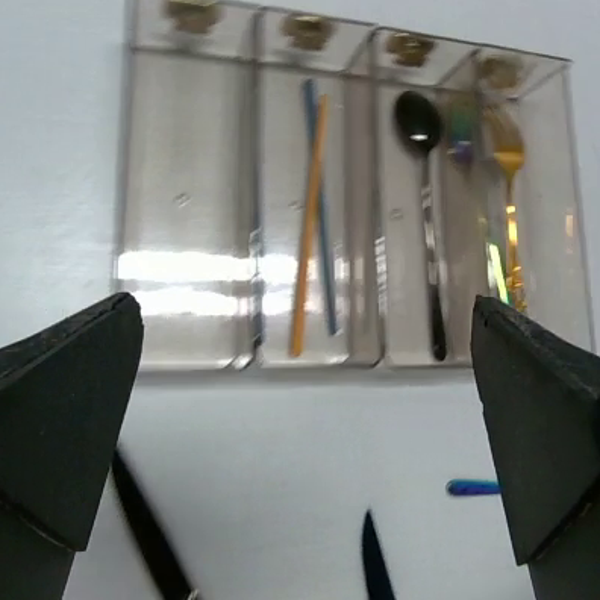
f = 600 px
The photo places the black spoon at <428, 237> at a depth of 451mm.
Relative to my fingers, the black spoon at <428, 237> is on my right.
